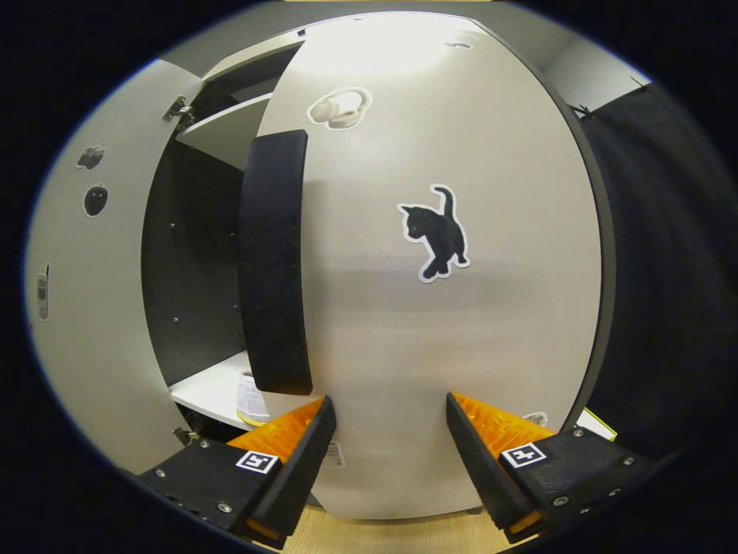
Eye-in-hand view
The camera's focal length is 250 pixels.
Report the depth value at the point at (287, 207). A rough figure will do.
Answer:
roughly 4 in
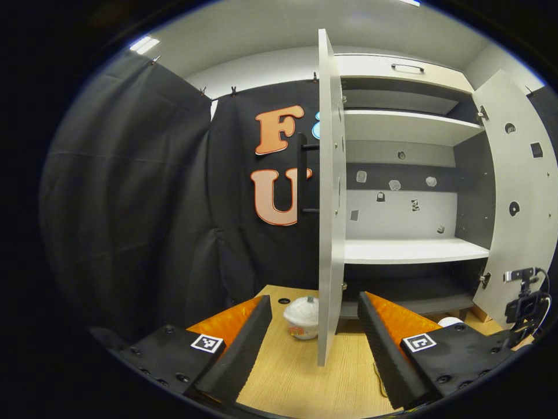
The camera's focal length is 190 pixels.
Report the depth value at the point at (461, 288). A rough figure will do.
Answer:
roughly 13 in
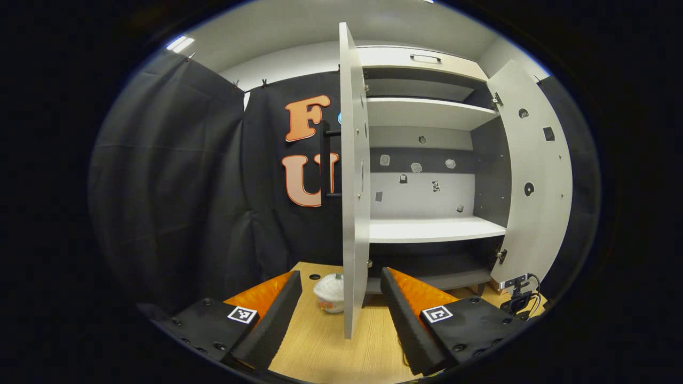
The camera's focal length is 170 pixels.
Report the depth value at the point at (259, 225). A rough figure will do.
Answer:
roughly 37 in
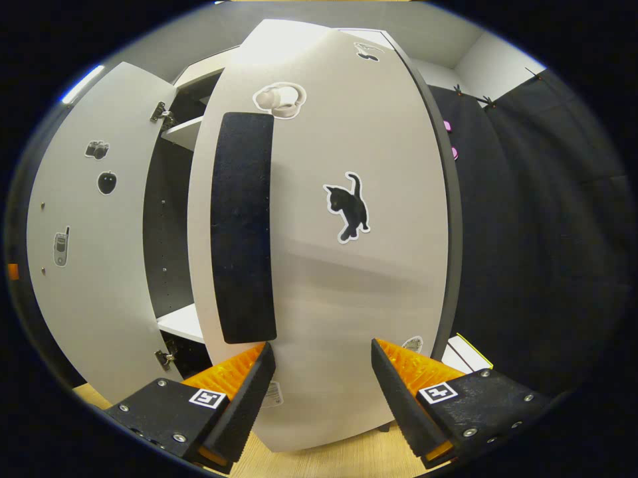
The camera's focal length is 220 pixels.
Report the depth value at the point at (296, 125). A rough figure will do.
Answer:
roughly 6 in
